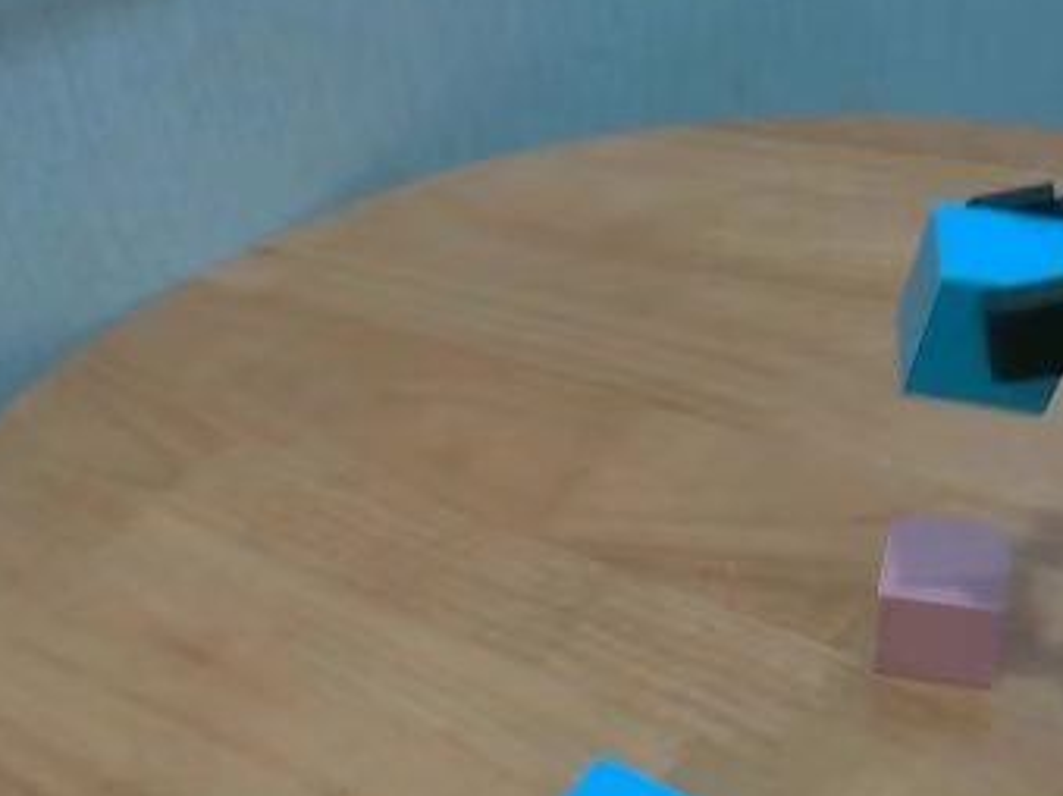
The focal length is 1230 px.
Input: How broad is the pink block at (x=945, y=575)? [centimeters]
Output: 3 centimetres
